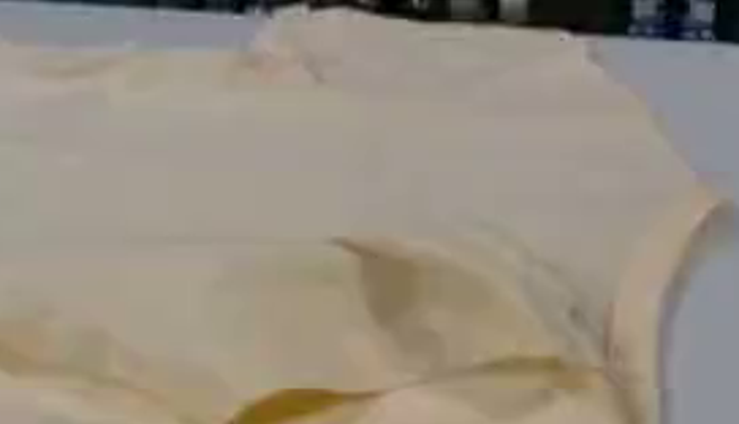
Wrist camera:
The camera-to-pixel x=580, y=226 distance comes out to 13.5 inches.
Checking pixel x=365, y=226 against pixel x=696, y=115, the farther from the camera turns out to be pixel x=696, y=115.
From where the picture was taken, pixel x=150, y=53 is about 19.9 inches away.
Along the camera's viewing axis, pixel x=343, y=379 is 10.8 inches out.
